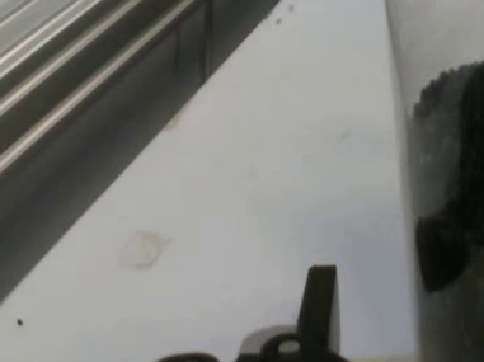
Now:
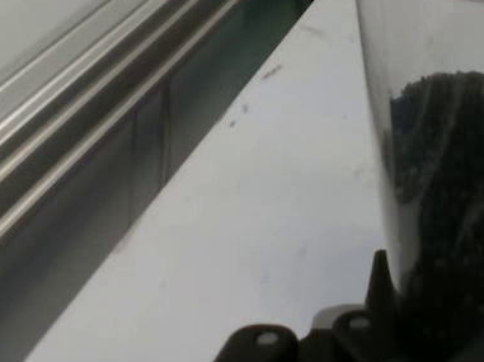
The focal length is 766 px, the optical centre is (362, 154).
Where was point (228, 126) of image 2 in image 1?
[273, 24]
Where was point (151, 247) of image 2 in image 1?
[200, 126]
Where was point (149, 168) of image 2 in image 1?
[190, 83]
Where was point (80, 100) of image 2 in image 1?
[130, 2]
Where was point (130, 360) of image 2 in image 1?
[181, 220]
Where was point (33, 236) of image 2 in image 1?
[81, 137]
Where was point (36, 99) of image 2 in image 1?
out of view
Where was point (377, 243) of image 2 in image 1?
hidden
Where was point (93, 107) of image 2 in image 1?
[141, 9]
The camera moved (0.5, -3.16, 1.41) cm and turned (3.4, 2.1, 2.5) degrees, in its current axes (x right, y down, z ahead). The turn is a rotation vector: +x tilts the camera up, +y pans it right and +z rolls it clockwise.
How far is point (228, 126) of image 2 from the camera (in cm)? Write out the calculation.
Same point in image 1: (273, 24)
Lens distortion: small
With the camera's turn undone = (273, 24) rotated by (-3.4, -2.1, -2.5) degrees = (241, 74)
Shift in y = 74 - 126 = -52 px
Pixels from centre = 74 - 154 = -80 px
Depth = (focal length * move down - pixels from centre * move ahead) / shift = (766 * (-3.16) - (-80) * 1.41) / (-52) = (-2420.56 - (-112.8)) / (-52) = -2307.76 / (-52) = 44.4 cm
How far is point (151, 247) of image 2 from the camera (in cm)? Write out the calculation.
Same point in image 1: (200, 126)
Lens distortion: small
With the camera's turn undone = (200, 126) rotated by (-3.4, -2.1, -2.5) degrees = (170, 179)
Shift in y = 179 - 247 = -68 px
Pixels from centre = 179 - 154 = 25 px
Depth = (focal length * move down - pixels from centre * move ahead) / shift = (766 * (-3.16) - 25 * 1.41) / (-68) = (-2420.56 - 35.25) / (-68) = -2455.81 / (-68) = 36.1 cm
